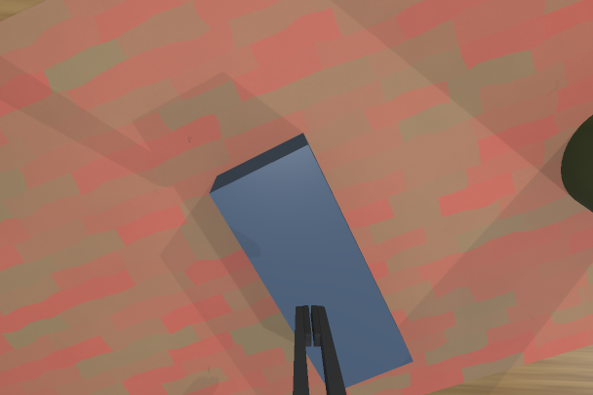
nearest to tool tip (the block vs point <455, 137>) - the block
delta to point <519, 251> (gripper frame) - right: 10.5 cm, up: 0.3 cm, forward: 4.3 cm
